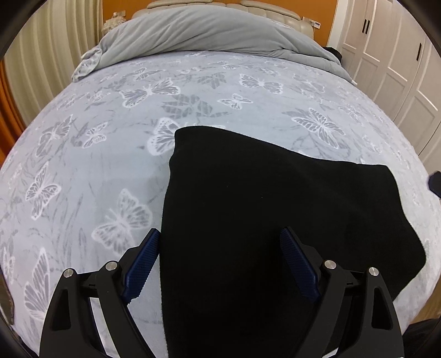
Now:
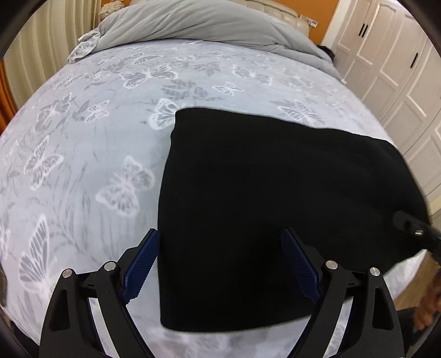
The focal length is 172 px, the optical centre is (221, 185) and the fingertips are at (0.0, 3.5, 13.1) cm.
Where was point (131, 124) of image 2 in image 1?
[128, 149]
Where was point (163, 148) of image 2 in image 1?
[161, 177]
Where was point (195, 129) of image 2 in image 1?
[194, 153]
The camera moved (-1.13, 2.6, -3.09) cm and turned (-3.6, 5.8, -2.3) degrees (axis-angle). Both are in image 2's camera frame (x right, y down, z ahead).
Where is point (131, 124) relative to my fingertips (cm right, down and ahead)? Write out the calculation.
Match in image 1: (128, 149)
Lens distortion: too large to triangulate
Estimated depth ≈ 23.1 cm
Right of the camera ≈ -14.2 cm
Down from the camera ≈ -9.7 cm
From the fingertips = (right, down, depth) - fingertips = (-14.2, -9.7, 23.1) - (0.0, 3.5, 13.1) = (-14.2, -13.2, 10.0) cm
Between the fingers? no
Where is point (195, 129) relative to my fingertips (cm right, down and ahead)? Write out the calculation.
Match in image 1: (194, 153)
Lens distortion: small
Corrected for the turn = (194, 153) rotated by (3.6, -5.8, 2.3) degrees = (177, 139)
Parallax in x = 177 - 195 = -18 px
Pixels from centre = 177 - 221 = -44 px
Depth = (focal length × move right - pixels from centre × move ahead) / parallax = (172 × (-1.13) - (-44) × (-3.09)) / (-18) = (-194.36 - 135.96) / (-18) = -330.32 / (-18) = 18.4 cm
Right of the camera ≈ -2.9 cm
Down from the camera ≈ -6.3 cm
From the fingertips = (right, down, depth) - fingertips = (-2.9, -6.3, 18.4) - (0.0, 3.5, 13.1) = (-2.9, -9.8, 5.3) cm
Between the fingers? no
